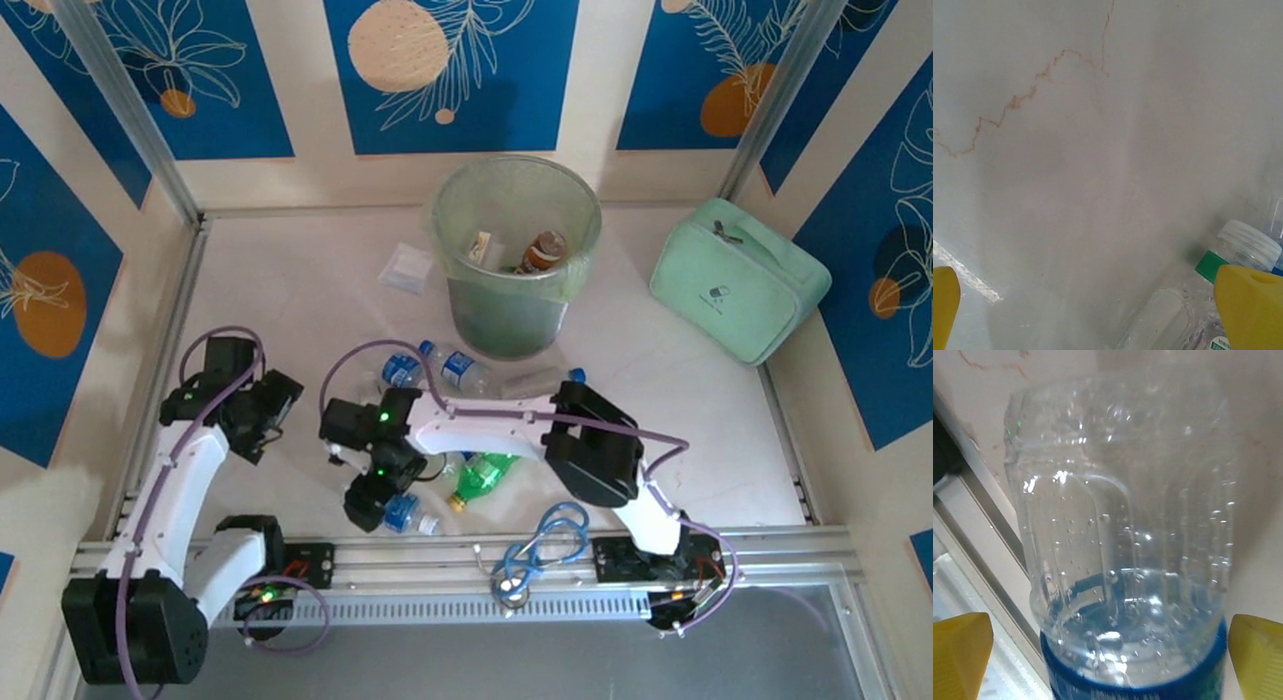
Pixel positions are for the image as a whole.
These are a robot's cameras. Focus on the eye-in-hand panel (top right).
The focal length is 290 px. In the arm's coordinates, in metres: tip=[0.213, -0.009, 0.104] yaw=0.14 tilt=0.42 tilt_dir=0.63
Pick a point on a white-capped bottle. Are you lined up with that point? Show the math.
White-capped bottle: at (1238, 249)
Spot straight below the gripper: (1031, 199)
Error right in the picture ~ 0.137 m
Error up in the picture ~ -0.046 m
Picture right, in the arm's axes = (cos(yaw), sin(yaw)) = (cos(0.14), sin(0.14)) = (0.990, 0.140)
Picture up, in the arm's axes = (-sin(yaw), cos(yaw)) = (-0.140, 0.990)
Move = error right * picture right + error up * picture up = 0.137 * (0.990, 0.140) + (-0.046) * (-0.140, 0.990) = (0.142, -0.026) m
Goal = tip + move = (0.213, -0.009) + (0.142, -0.026) = (0.355, -0.035) m
Length of the move = sqrt(0.142**2 + (-0.026)**2) = 0.144 m
Lined up (within 0.02 m)? 0.144 >= 0.02, so no
